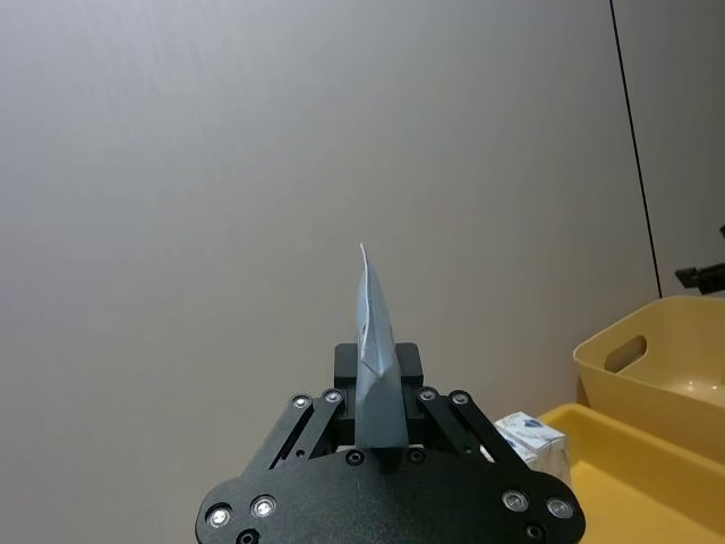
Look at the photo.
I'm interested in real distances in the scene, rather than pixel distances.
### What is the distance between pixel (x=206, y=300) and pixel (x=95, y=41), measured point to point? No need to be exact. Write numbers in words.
Twenty-one centimetres.

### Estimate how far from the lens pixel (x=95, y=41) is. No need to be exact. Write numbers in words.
Thirty-three centimetres.

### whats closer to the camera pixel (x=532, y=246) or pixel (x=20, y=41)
Pixel (x=20, y=41).

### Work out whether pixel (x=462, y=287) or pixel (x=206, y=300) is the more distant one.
Pixel (x=462, y=287).

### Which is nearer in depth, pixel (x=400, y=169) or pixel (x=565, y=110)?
Pixel (x=400, y=169).

